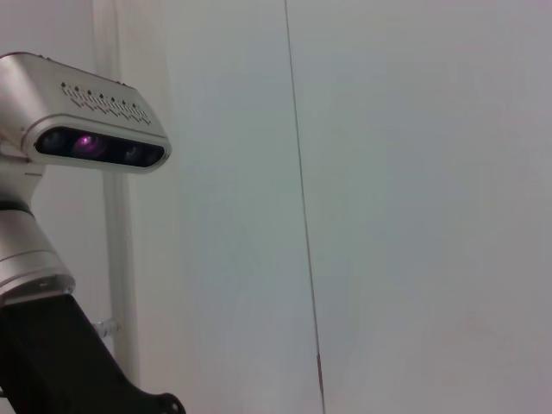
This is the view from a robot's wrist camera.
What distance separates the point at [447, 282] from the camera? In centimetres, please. 45.1 centimetres
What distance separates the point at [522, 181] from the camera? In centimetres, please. 39.1 centimetres
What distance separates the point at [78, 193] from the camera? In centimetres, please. 142.9 centimetres
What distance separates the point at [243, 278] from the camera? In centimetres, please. 77.6 centimetres
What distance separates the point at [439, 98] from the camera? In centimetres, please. 44.6 centimetres
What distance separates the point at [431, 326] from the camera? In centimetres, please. 46.7 centimetres
